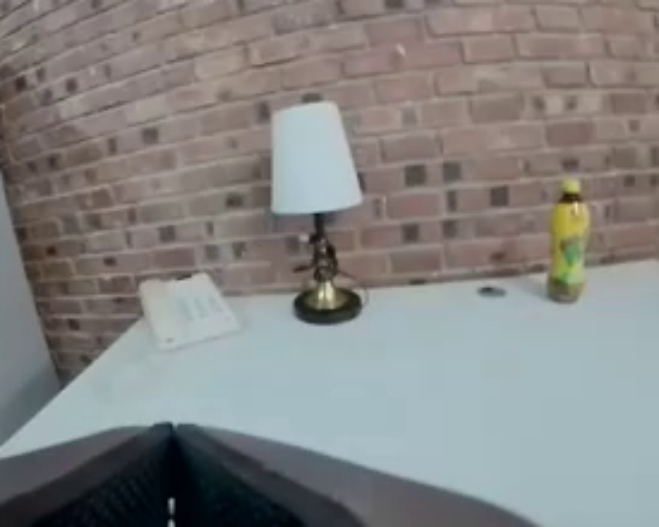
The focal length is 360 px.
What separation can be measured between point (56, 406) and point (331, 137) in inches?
24.05

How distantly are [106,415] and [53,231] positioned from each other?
61.9 centimetres

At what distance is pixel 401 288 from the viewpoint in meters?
0.823

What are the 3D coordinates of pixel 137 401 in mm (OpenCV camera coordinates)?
(-260, 206, 451)

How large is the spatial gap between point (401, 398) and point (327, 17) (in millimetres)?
688

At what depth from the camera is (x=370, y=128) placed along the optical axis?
2.419 feet

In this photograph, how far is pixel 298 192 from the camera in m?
0.589

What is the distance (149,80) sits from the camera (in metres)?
0.666

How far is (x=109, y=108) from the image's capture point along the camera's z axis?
67.4 centimetres

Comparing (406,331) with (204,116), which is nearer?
(406,331)

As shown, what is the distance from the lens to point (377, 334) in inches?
25.18

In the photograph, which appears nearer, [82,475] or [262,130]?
[82,475]

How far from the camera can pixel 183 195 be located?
750 millimetres

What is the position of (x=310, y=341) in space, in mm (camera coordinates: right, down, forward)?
(-29, 132, 625)

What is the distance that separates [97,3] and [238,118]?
1.485 ft

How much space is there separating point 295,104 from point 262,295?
16.68 inches

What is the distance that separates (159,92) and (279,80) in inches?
10.42

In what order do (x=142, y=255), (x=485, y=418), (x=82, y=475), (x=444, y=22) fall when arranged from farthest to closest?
(x=142, y=255)
(x=444, y=22)
(x=485, y=418)
(x=82, y=475)

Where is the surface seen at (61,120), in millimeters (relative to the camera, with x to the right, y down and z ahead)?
(-625, -359, 668)

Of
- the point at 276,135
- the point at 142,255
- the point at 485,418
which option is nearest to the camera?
the point at 485,418

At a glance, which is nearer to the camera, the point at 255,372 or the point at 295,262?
the point at 255,372

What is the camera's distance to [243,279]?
2.681 feet

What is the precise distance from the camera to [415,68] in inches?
27.93
